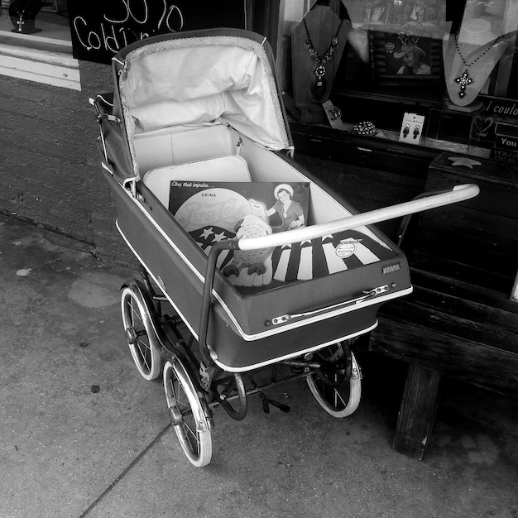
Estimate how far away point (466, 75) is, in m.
2.954
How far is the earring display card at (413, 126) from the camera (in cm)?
310.4
